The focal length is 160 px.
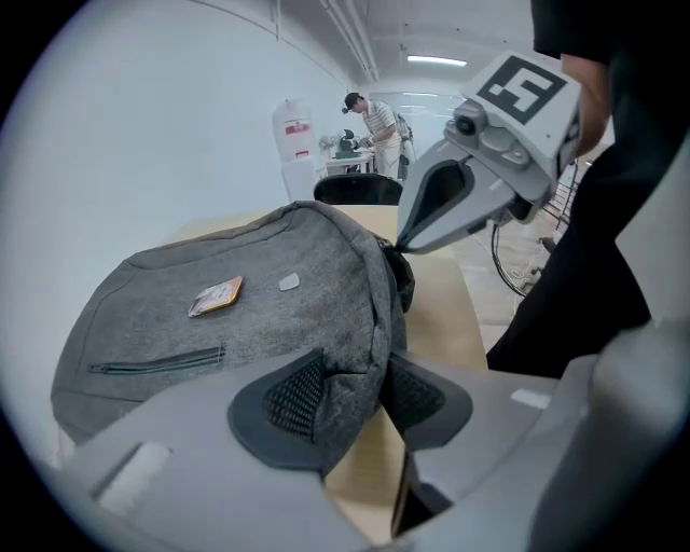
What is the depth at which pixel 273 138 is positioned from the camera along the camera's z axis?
0.933 m

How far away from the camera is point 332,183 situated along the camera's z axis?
2.063 feet

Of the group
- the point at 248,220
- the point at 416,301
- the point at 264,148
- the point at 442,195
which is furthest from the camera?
the point at 264,148

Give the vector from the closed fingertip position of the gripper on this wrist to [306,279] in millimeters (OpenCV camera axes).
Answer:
(-44, -47, 33)

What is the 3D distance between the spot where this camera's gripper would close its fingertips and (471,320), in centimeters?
13.4

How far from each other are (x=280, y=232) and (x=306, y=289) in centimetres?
10.7

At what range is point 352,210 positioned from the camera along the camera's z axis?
1.217ft

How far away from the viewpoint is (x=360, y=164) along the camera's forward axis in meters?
1.636

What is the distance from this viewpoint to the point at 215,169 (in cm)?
62.4

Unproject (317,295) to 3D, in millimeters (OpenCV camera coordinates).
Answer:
(-24, 19, 131)

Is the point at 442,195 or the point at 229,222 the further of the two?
the point at 229,222

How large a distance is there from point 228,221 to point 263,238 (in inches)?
16.08

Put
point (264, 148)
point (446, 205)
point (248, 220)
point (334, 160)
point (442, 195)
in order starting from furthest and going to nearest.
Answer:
point (334, 160) → point (264, 148) → point (248, 220) → point (442, 195) → point (446, 205)

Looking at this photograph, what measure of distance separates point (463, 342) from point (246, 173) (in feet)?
3.986

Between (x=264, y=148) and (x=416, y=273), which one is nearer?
(x=416, y=273)

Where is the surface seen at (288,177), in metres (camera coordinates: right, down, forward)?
(-0.456, -0.746, 1.122)

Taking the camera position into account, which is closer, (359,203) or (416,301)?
(416,301)

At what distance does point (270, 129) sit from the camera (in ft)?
2.897

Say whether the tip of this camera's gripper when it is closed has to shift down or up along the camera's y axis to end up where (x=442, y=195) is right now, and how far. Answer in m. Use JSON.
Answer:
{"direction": "up", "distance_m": 0.130}

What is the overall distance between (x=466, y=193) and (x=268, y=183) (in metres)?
1.251

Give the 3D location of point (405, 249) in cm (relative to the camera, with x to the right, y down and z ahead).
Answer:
(5.4, -2.1, 14.3)

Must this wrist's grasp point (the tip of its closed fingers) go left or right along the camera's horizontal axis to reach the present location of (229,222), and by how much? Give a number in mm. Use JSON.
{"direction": "left", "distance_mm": 387}

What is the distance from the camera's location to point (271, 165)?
0.987 m

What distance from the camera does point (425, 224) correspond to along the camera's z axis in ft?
0.427

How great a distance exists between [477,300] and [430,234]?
4.022 ft

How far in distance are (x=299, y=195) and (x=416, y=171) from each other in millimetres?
1282

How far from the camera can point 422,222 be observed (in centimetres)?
13.2
